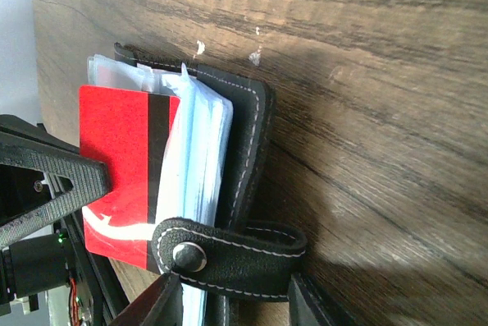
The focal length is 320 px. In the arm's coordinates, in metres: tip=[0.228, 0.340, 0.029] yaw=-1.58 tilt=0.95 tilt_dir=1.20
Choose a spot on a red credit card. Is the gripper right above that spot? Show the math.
Red credit card: at (124, 123)
Where the gripper would land: (236, 292)
Error right in the image: about -0.070 m
Error up in the image: about 0.050 m
Image right, in the arm's axes = (cos(yaw), sin(yaw)) = (cos(-1.58), sin(-1.58)) = (-0.009, -1.000)
Image up, in the arm's axes = (-sin(yaw), cos(yaw)) = (1.000, -0.009)
Move = error right * image right + error up * image up = -0.070 * (-0.009, -1.000) + 0.050 * (1.000, -0.009) = (0.051, 0.070) m
New position = tip + move = (0.228, 0.340) + (0.051, 0.070) = (0.279, 0.410) m
Distance to move = sqrt(0.051^2 + 0.070^2) = 0.087 m
Lined up (within 0.02 m)? 0.087 >= 0.02, so no
